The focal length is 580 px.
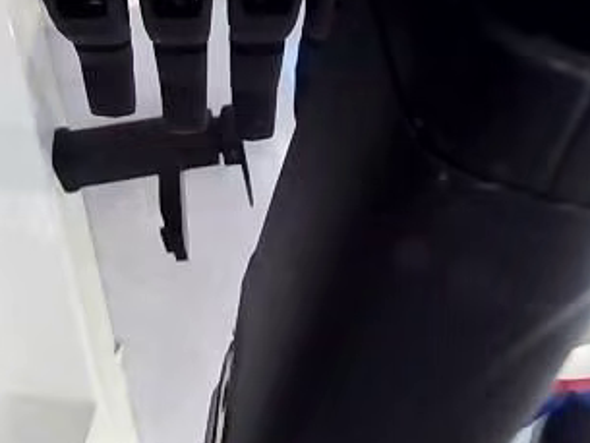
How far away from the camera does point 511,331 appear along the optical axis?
0.207 feet

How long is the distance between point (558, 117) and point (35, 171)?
0.478 metres

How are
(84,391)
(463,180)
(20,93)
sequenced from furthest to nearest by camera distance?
(84,391) > (20,93) > (463,180)

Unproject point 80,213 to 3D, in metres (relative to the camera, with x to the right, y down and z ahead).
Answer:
(-0.206, -0.007, 0.561)

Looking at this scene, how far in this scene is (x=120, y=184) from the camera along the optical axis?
0.575 meters

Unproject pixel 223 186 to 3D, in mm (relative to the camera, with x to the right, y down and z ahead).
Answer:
(-72, -35, 592)

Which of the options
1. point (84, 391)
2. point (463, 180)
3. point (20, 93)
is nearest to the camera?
point (463, 180)

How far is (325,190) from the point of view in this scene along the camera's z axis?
0.061m

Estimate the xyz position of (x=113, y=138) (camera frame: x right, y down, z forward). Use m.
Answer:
(-0.158, -0.072, 0.504)

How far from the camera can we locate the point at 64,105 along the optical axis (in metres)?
0.547

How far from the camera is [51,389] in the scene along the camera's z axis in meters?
0.510

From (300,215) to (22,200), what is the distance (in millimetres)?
458

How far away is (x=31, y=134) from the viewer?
458 millimetres

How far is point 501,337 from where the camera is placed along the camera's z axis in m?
0.064

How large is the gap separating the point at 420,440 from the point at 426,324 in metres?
0.019

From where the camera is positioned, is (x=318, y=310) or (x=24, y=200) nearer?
(x=318, y=310)

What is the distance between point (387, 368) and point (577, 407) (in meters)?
0.134

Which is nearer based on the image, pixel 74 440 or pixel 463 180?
pixel 463 180

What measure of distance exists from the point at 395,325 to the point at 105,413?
53.7 centimetres

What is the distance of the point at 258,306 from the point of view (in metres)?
0.077

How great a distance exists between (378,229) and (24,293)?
49.0 centimetres

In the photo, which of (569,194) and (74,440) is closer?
(569,194)

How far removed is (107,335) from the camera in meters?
0.590
